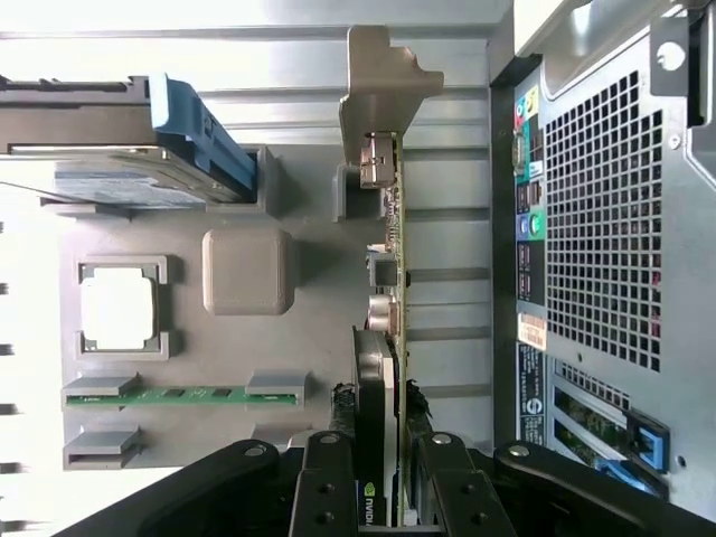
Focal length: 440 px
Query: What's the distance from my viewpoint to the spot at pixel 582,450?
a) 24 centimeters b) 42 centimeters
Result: a
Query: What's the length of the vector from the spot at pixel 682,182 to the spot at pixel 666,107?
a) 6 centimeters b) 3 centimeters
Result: b
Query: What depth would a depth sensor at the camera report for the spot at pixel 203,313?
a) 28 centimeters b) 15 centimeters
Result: a
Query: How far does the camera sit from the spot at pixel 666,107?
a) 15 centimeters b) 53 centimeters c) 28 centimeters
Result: a
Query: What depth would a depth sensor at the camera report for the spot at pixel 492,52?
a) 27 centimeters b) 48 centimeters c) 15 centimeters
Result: a
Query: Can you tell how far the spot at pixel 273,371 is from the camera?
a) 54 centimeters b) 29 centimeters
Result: b
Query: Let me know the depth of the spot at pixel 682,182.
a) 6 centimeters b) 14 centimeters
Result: b
